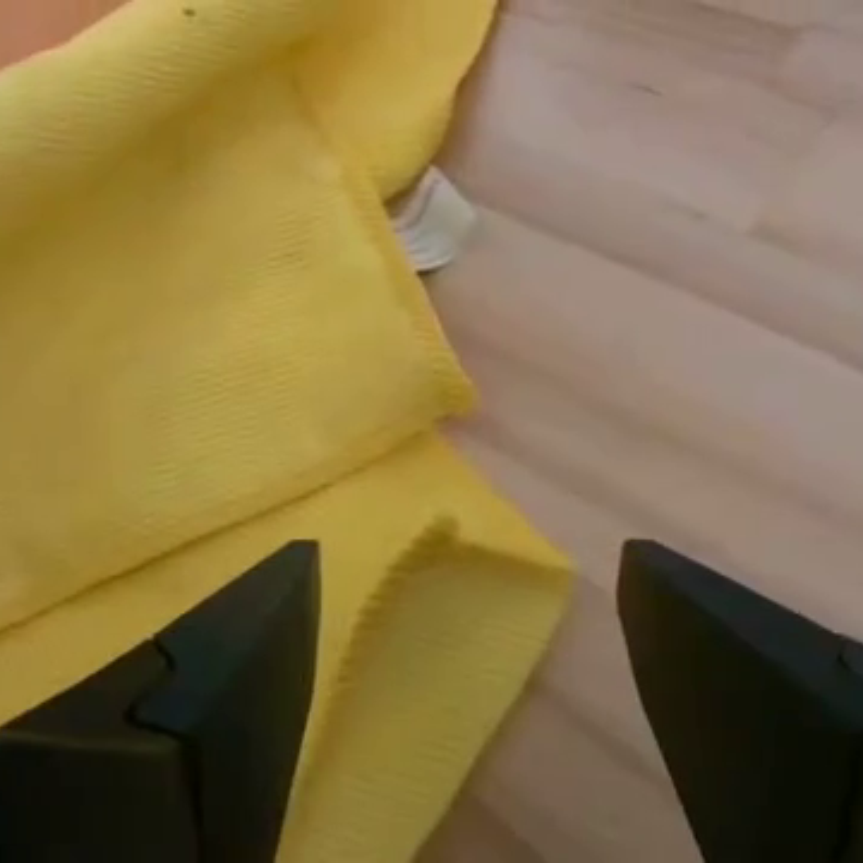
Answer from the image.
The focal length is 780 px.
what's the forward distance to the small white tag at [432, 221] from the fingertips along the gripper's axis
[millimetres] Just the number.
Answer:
117
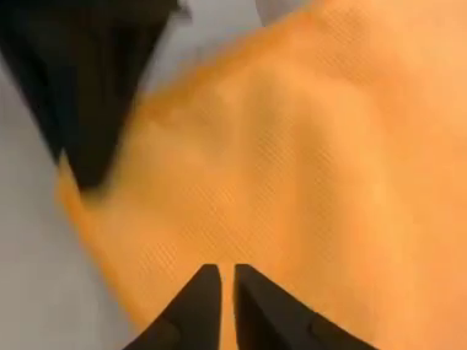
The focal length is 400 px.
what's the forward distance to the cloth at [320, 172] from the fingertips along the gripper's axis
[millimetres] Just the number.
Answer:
51
